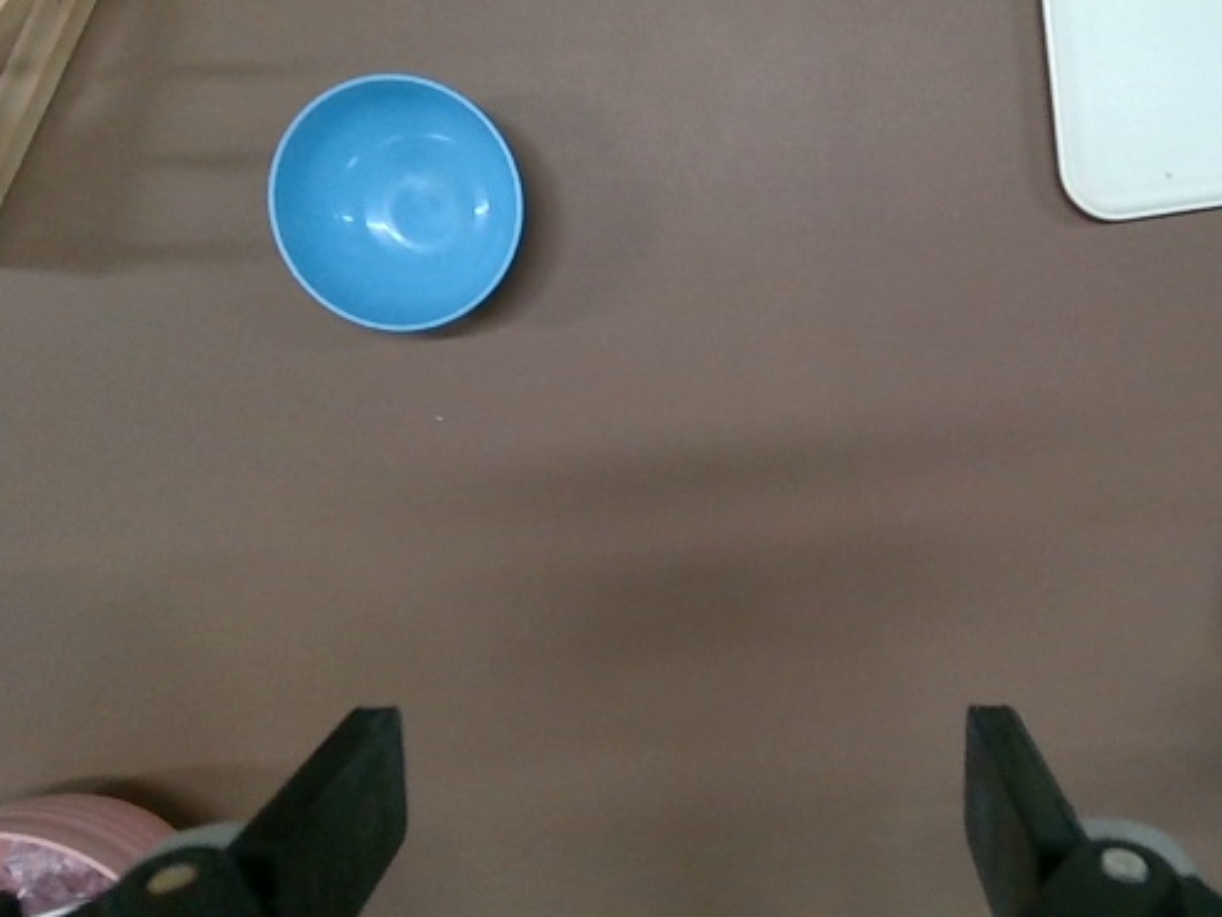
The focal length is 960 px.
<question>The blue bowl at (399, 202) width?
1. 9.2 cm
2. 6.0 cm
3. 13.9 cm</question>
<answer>3. 13.9 cm</answer>
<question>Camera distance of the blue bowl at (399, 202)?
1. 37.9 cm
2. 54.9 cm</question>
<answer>2. 54.9 cm</answer>
